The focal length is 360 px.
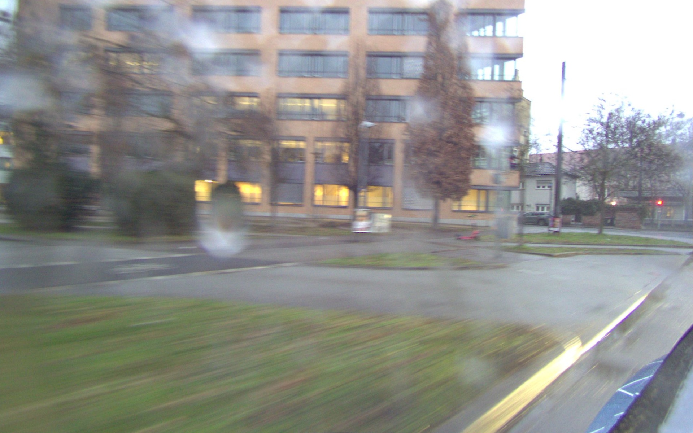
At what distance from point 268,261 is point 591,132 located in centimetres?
2075

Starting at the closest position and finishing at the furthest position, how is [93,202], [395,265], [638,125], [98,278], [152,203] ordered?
[98,278]
[395,265]
[152,203]
[93,202]
[638,125]

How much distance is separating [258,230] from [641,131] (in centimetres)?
2255

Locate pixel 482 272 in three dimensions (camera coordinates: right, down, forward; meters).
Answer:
(3.26, 1.34, 8.28)

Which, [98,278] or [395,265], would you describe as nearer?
[98,278]

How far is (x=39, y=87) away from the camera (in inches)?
164

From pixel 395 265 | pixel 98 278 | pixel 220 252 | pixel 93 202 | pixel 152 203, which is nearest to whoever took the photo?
pixel 98 278

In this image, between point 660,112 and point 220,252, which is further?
point 660,112

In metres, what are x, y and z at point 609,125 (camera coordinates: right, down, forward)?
(14.25, -4.47, 19.09)

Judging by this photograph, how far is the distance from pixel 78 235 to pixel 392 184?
75.0 feet

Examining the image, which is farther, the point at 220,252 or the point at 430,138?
the point at 430,138

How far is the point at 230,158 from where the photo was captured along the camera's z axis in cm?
1623

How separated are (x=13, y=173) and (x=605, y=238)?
26.1 meters

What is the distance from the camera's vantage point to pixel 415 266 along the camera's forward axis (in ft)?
27.9

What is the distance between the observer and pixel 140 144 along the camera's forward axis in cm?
1567

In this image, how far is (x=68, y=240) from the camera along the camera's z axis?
9.90 meters

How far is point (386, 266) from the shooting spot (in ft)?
27.7

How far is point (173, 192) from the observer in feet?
38.2

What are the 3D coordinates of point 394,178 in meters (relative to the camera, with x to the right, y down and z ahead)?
(4.38, -2.74, 29.77)

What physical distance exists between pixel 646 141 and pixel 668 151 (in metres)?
2.93

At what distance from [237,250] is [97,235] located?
4.86 meters

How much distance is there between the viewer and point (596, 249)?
1443cm

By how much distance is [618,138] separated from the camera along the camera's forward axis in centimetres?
1907
